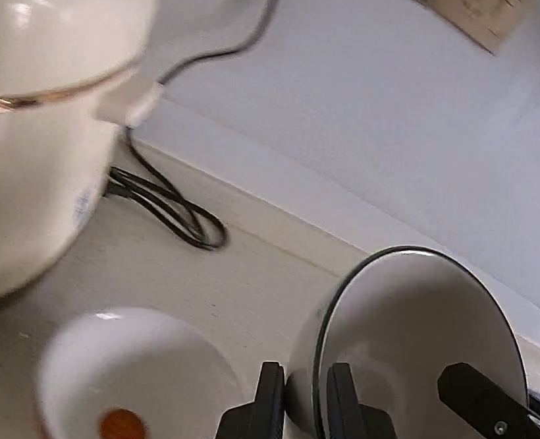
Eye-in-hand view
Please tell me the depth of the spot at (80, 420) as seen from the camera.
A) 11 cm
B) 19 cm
B

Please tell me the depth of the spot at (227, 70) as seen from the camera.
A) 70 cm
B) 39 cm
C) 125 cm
B

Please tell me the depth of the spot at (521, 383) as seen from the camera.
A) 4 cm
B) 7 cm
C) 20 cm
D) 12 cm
D

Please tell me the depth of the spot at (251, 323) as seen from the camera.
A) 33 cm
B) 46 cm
A

